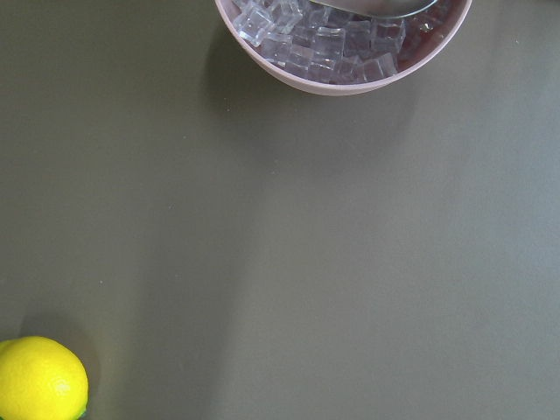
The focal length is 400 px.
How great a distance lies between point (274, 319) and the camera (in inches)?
14.81

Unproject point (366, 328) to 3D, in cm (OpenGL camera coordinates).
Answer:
(7.9, -11.1, -37.5)

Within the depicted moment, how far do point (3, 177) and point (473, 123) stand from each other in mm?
450

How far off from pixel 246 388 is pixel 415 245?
20.5 centimetres

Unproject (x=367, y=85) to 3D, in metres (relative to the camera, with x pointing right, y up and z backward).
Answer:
(0.063, 0.089, -0.293)

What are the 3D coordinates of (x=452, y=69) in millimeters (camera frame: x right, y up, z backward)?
(163, 132, -385)

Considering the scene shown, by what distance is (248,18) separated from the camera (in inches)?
12.74

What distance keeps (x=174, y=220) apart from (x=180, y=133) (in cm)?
8.2

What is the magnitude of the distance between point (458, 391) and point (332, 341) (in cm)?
12.4

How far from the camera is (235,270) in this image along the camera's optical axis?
0.38 m

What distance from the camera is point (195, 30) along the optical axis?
1.276ft

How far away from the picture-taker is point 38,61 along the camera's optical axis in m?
0.39

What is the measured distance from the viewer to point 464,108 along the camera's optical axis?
38.3cm

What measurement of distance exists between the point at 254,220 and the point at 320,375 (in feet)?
0.51

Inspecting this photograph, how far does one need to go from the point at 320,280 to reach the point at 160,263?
15.1 cm

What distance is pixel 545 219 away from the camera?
1.238 feet

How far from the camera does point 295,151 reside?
383 millimetres

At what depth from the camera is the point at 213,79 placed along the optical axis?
387 mm
